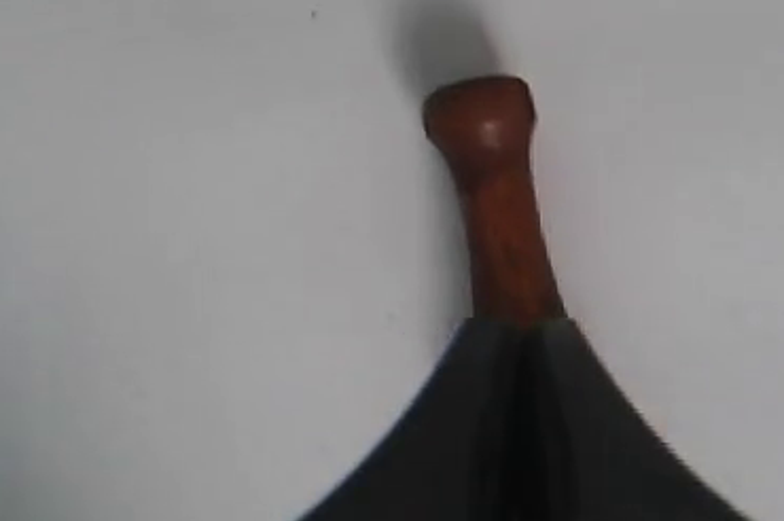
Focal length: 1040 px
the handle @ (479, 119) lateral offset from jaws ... 5mm left
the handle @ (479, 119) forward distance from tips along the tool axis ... 92mm
